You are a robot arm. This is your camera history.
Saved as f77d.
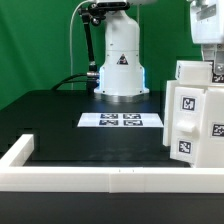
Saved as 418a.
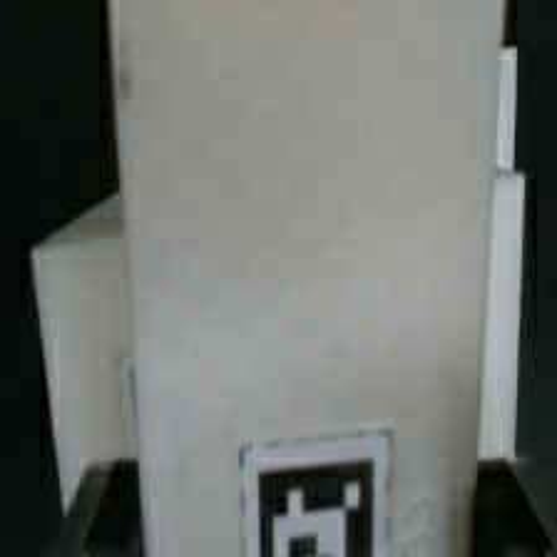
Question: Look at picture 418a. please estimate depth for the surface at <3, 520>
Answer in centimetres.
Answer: Depth: 25.5 centimeters.

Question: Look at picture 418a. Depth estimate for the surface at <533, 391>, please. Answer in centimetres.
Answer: The camera is 25.0 centimeters from the surface at <533, 391>.

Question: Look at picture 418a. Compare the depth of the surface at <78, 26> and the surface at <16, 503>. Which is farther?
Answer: Farther: the surface at <16, 503>

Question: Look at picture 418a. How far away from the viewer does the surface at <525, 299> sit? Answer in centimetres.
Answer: I'd estimate 24.1 centimeters.

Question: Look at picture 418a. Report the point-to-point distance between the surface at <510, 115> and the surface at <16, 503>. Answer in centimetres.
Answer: About 32.5 centimeters, straight-line.

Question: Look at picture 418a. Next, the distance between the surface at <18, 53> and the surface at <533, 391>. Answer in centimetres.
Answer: About 32.3 centimeters.

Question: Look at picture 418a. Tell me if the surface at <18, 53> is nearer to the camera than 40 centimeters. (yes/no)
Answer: Yes.

